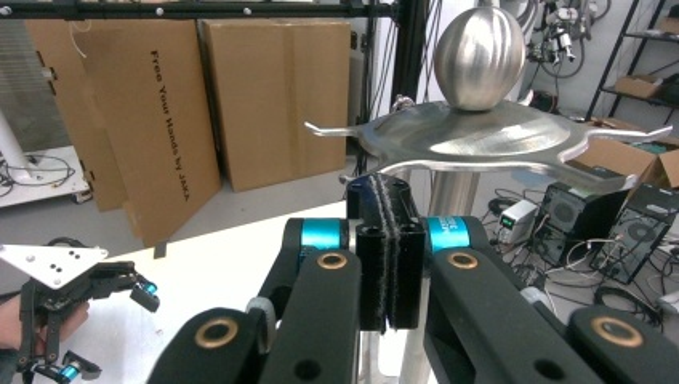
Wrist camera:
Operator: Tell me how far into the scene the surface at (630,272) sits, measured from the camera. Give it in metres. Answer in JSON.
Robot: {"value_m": 1.41}
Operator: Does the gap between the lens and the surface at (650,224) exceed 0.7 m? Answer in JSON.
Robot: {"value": true}
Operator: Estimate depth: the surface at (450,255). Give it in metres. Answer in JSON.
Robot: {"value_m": 0.07}
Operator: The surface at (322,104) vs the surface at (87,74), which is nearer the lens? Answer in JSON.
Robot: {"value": "surface at (87,74)"}
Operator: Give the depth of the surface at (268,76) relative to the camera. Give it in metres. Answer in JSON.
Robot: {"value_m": 1.76}
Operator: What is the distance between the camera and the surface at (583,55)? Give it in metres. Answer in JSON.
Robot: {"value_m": 2.63}
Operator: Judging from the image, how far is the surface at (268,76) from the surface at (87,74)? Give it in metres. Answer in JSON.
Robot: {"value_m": 0.82}
